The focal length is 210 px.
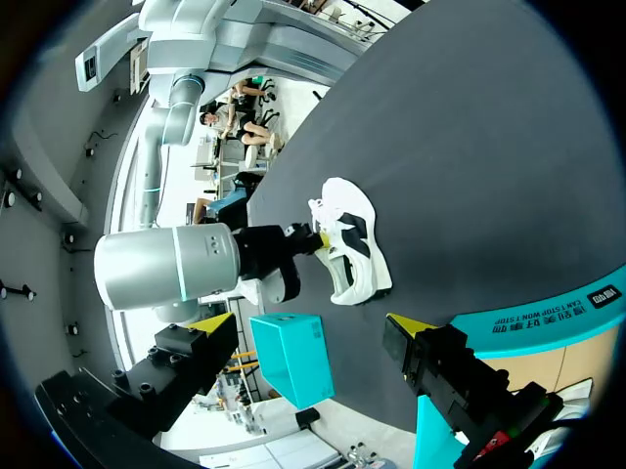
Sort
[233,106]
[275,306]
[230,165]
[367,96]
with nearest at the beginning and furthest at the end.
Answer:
[367,96]
[275,306]
[233,106]
[230,165]

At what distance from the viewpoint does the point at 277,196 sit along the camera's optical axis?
853 millimetres

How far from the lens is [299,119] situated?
221.5 cm

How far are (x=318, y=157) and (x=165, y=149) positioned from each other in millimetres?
3894

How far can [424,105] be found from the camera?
0.938 feet

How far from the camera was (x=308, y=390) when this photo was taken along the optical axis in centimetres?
51.2

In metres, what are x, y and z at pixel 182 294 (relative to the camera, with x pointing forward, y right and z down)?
(0.203, -0.151, 0.065)

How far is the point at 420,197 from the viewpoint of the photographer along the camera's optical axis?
0.329m

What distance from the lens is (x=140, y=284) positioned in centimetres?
16.9

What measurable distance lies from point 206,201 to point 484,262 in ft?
7.472

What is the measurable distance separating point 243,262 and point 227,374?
9.912 ft

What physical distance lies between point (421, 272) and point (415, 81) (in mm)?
383

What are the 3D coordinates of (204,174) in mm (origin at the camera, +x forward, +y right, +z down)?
(3193, -1886, -1153)

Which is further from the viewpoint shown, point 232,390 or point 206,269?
point 232,390

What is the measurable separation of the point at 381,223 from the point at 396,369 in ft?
1.079

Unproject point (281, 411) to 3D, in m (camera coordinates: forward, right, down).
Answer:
(2.192, -0.435, 2.497)

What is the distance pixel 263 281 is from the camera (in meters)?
0.314

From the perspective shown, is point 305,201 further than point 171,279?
Yes

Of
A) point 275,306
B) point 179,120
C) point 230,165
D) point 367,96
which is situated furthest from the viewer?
point 230,165

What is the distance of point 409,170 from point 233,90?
12.277 feet

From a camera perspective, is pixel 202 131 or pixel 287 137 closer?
pixel 287 137

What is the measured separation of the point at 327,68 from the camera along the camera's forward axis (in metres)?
0.648

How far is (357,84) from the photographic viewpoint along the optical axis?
42.2cm
